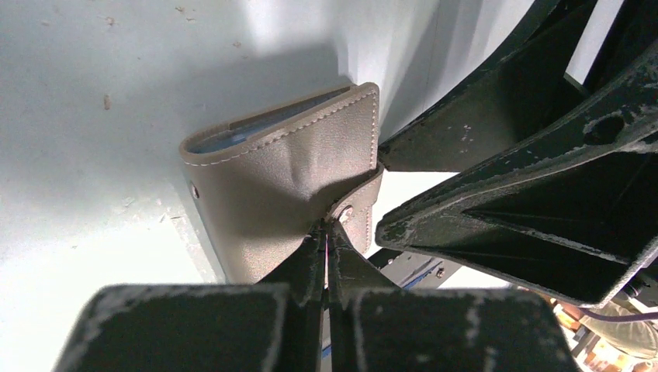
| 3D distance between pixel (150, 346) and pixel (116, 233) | 3.8 in. |
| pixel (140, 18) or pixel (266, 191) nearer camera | Pixel (140, 18). |
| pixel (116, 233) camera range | 4.3 in. |
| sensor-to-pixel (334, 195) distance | 5.8 in. |
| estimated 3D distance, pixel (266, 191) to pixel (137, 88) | 2.0 in. |
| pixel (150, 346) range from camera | 1.2 in. |
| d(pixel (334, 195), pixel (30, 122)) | 4.0 in. |
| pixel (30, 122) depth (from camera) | 3.2 in. |
